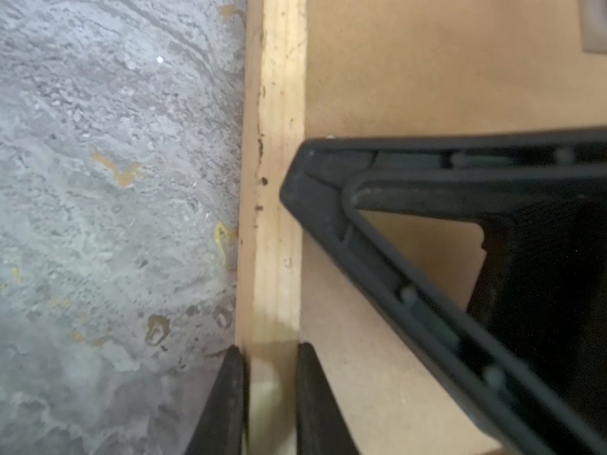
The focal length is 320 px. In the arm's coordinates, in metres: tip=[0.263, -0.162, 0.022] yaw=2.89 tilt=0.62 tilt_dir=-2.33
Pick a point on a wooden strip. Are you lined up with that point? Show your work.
Wooden strip: at (267, 331)
Spot straight below the gripper: (267, 364)
Error right in the picture ~ -0.005 m
Error up in the picture ~ 0.015 m
Picture right, in the arm's axes = (cos(yaw), sin(yaw)) = (cos(2.89), sin(2.89)) = (-0.969, 0.249)
Picture up, in the arm's axes = (-sin(yaw), cos(yaw)) = (-0.249, -0.969)
Move = error right * picture right + error up * picture up = -0.005 * (-0.969, 0.249) + 0.015 * (-0.249, -0.969) = (0.001, -0.016) m
Goal = tip + move = (0.263, -0.162) + (0.001, -0.016) = (0.264, -0.178) m
Distance to move = sqrt(0.001**2 + (-0.016)**2) = 0.016 m
Lined up (within 0.02 m)? 0.016 < 0.02, so yes
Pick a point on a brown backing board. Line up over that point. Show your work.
Brown backing board: at (445, 48)
Spot straight below the gripper: (267, 364)
Error right in the picture ~ 0.074 m
Error up in the picture ~ 0.102 m
Picture right, in the arm's axes = (cos(yaw), sin(yaw)) = (cos(2.89), sin(2.89)) = (-0.969, 0.249)
Picture up, in the arm's axes = (-sin(yaw), cos(yaw)) = (-0.249, -0.969)
Move = error right * picture right + error up * picture up = 0.074 * (-0.969, 0.249) + 0.102 * (-0.249, -0.969) = (-0.097, -0.080) m
Goal = tip + move = (0.263, -0.162) + (-0.097, -0.080) = (0.166, -0.242) m
Distance to move = sqrt((-0.097)**2 + (-0.080)**2) = 0.126 m
Lined up already (within 0.02 m)? 0.126 >= 0.02, so no
